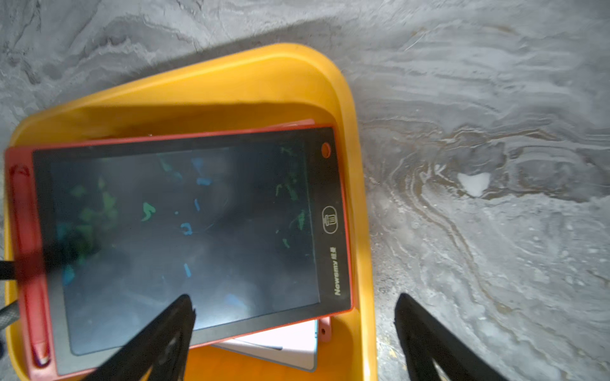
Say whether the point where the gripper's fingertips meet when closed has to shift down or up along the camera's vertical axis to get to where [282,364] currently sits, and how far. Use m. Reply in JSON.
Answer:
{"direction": "down", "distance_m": 0.087}

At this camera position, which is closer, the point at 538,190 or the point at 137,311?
the point at 137,311

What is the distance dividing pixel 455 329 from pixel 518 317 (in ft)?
0.14

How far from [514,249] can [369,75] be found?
0.569 ft

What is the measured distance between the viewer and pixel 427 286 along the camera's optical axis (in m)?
0.18

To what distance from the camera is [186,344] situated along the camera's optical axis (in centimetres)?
8.4

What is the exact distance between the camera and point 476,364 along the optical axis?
0.205 feet

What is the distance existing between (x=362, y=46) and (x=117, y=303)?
10.26 inches

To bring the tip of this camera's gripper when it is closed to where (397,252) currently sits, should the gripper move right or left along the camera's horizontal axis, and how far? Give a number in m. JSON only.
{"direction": "right", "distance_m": 0.086}

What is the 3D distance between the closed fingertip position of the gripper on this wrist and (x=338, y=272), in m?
0.05

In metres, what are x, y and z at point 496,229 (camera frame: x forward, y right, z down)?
(0.165, 0.155, 0.030)

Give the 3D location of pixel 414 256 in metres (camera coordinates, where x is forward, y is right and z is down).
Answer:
(0.180, 0.099, 0.054)

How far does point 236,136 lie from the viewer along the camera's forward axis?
12.9 centimetres

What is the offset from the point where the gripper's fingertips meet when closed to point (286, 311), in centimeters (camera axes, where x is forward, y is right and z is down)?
(3.5, -0.7, 2.0)

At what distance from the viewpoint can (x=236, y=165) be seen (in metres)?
0.13

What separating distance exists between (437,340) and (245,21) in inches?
11.41

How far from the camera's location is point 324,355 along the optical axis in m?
0.17

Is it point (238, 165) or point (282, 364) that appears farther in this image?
point (282, 364)

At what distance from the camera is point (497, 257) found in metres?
0.17

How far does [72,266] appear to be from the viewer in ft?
0.40

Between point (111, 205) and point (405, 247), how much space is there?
0.705 feet

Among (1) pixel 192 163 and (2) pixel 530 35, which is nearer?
(1) pixel 192 163

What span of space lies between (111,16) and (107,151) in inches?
11.24

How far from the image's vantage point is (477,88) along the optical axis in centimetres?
17.2

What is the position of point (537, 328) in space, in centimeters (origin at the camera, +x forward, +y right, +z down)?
(15.7, 17.7, 9.7)
